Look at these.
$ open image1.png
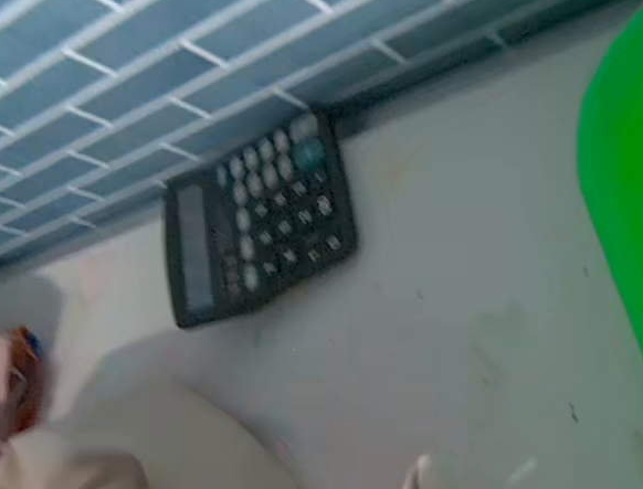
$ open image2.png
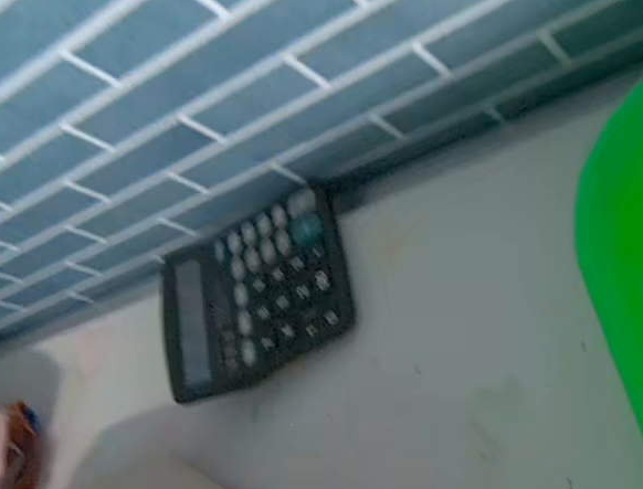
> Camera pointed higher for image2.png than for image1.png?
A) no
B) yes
B
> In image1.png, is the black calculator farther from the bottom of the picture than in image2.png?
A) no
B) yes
B
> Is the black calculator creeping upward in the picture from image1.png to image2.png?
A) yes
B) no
B
